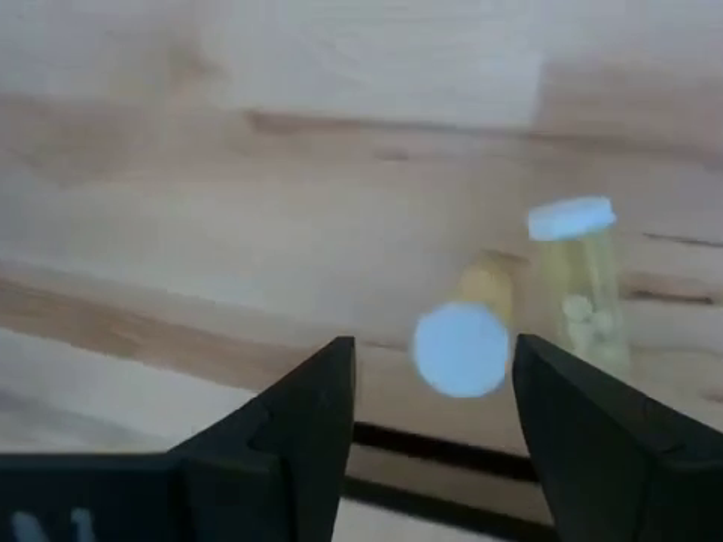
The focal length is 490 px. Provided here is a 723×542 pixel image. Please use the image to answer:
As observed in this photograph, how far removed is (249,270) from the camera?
0.22 m

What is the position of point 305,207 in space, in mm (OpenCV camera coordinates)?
(-23, -27, 205)

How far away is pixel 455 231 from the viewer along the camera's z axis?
0.19 meters

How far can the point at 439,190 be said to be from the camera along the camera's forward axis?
0.18 meters

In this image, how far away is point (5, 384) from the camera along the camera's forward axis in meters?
0.31

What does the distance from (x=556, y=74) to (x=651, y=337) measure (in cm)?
10.0

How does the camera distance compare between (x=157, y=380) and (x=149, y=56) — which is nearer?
(x=149, y=56)

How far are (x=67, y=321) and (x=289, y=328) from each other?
0.448ft

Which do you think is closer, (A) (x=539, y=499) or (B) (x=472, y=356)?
(B) (x=472, y=356)

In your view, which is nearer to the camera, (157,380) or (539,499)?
(539,499)

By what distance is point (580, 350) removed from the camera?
0.18 metres

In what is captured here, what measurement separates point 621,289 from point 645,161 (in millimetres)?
45

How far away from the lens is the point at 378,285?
203 millimetres

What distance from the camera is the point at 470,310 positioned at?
13.3cm

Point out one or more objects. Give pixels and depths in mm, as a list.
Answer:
- yellowish bottle (580, 286): 176 mm

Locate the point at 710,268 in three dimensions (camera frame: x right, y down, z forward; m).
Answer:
(0.119, -0.001, 0.160)

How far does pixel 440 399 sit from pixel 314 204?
98 mm

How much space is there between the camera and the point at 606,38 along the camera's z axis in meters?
0.15
